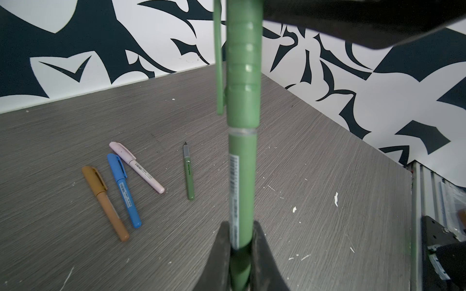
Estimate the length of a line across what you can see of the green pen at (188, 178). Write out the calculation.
True size ≈ 12.3 cm
Opposite edges: (185, 141), (191, 200)
Apparent size = √((191 − 185)² + (200 − 141)²) = 59 px
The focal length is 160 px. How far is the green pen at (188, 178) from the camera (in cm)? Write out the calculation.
Depth = focal length × true size / apparent size = 160 × 12.3 / 59 = 33.4 cm
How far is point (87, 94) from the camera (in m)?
0.386
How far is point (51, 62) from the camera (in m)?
0.341
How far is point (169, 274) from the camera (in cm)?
21.7
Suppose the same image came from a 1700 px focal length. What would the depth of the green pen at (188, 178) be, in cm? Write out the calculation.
Depth = focal length × true size / apparent size = 1700 × 12.3 / 59 = 354.4 cm
